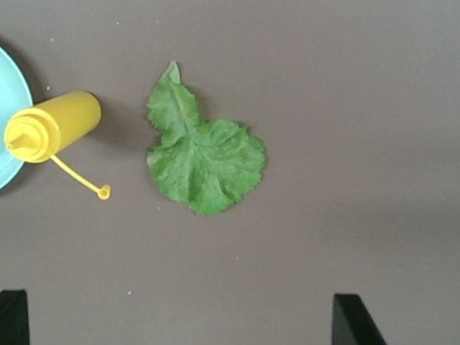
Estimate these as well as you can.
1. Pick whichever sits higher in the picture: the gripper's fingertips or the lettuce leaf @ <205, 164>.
the lettuce leaf @ <205, 164>
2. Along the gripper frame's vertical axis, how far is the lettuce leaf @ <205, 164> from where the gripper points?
down by 0.040 m
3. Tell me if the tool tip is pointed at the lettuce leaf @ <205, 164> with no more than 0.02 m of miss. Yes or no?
no
